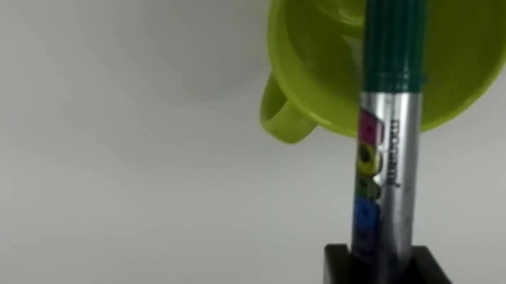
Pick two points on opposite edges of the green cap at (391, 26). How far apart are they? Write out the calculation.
Actual size ≈ 1.6 cm
Endpoints: (364, 26), (424, 28)
Size in the image = sqrt((424 - 364)^2 + (28 - 26)^2) = 60 px
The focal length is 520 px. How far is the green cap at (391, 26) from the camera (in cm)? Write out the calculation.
Distance from the camera = focal length * actual size / size in the image = 520 * 1.6 / 60 = 13.9 cm
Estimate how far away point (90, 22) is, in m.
0.282
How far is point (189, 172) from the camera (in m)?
0.362
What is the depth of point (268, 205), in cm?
38.3
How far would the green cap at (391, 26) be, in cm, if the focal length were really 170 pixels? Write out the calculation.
Distance from the camera = focal length * actual size / size in the image = 170 * 1.6 / 60 = 4.5 cm
